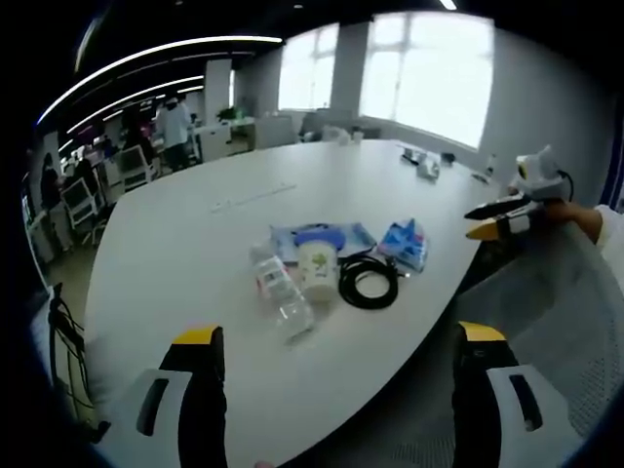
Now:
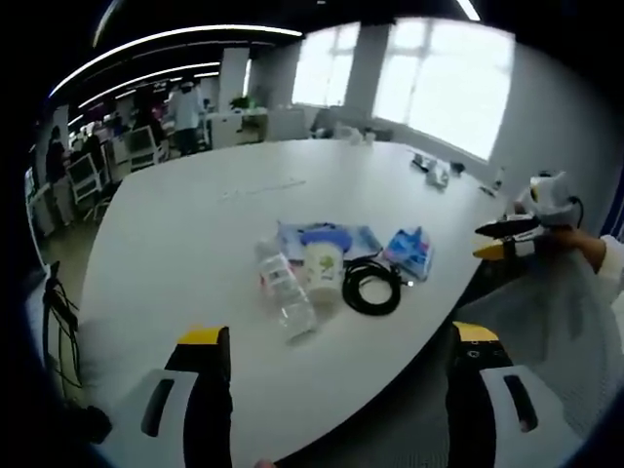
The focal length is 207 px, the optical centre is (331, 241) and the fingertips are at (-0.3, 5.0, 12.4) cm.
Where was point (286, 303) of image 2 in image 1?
[283, 303]
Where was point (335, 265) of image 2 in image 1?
[329, 262]
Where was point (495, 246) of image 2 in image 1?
[489, 224]
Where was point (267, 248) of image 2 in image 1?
[261, 252]
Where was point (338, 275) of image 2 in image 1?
[332, 271]
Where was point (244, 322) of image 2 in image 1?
[241, 325]
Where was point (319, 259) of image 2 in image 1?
[312, 257]
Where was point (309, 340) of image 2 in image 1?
[307, 339]
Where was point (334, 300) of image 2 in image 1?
[331, 297]
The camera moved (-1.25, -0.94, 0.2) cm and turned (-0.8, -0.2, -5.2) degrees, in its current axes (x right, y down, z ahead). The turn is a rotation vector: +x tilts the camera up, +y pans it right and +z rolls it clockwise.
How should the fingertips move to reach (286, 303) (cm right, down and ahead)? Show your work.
Match in image 1: (283, 303)
Lens distortion: small
Corrected for the turn = (283, 303) rotated by (0.8, 0.2, 5.2) degrees = (279, 295)
Disparity in y = 295 - 303 = -8 px, too small to triangulate
Depth by eye ≈ 27.3 cm
Right of the camera ≈ -6.3 cm
Down from the camera ≈ 8.6 cm
From the fingertips = (right, down, depth) - fingertips = (-6.3, 8.6, 27.3) - (-0.3, 5.0, 12.4) = (-6.0, 3.6, 14.9) cm
Between the fingers? no
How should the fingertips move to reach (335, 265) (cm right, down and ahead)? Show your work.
Match in image 1: (329, 262)
Lens distortion: small
Corrected for the turn = (329, 262) rotated by (0.8, 0.2, 5.2) degrees = (328, 259)
Disparity in x = 328 - 335 = -7 px, too small to triangulate
Depth by eye ≈ 31.9 cm
Right of the camera = (x - centre x) * depth / focal length = (335 - 331) * 31.9 / 207 = 0.6 cm
Down from the camera = (y - centre y) * depth / focal length = (265 - 241) * 31.9 / 207 = 3.7 cm
From the fingertips = (right, down, depth) - fingertips = (0.6, 3.7, 31.9) - (-0.3, 5.0, 12.4) = (0.9, -1.3, 19.5) cm
Between the fingers? no
